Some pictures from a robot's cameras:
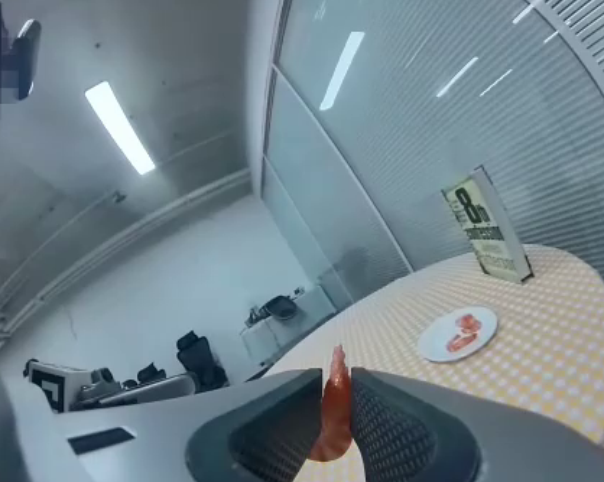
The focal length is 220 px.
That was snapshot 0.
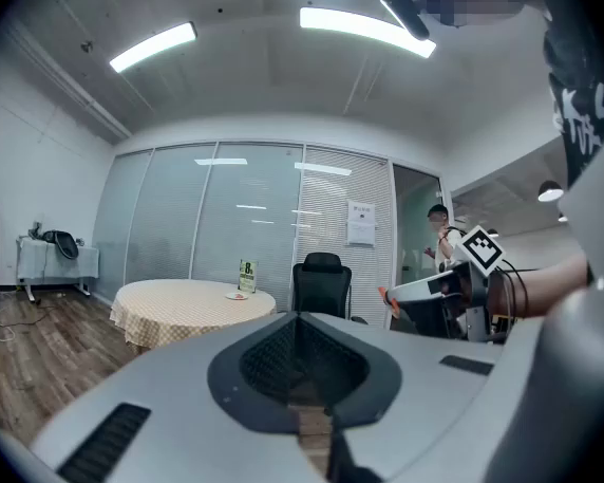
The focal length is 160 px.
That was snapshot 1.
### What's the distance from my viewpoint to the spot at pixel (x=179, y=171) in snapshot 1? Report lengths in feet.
approx. 5.2 feet

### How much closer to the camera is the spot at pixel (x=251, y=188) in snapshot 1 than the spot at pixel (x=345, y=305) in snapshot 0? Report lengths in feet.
2.4 feet

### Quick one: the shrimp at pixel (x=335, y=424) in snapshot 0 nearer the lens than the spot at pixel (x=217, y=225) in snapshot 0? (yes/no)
yes

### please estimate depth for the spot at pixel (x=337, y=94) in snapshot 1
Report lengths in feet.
approx. 6.1 feet

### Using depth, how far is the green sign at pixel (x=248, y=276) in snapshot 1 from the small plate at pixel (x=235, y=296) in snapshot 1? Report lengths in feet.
approx. 0.8 feet

